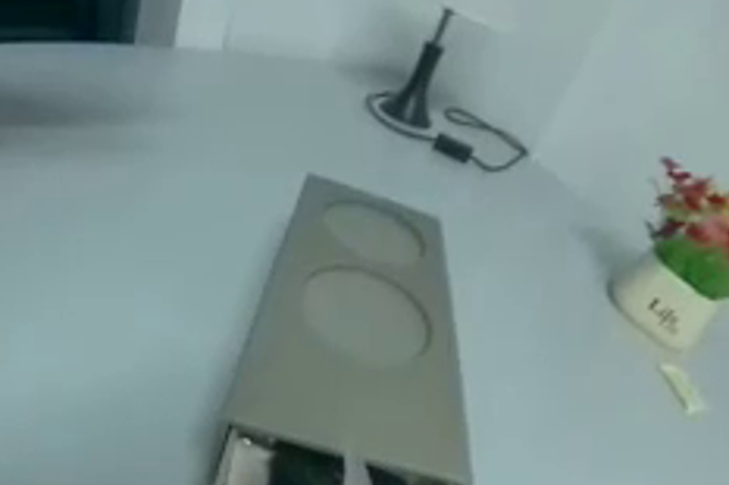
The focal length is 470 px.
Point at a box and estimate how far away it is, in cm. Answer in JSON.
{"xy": [364, 320], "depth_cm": 26.2}
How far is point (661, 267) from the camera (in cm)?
48.5
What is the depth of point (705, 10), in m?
0.59
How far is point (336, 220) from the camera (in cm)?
32.6
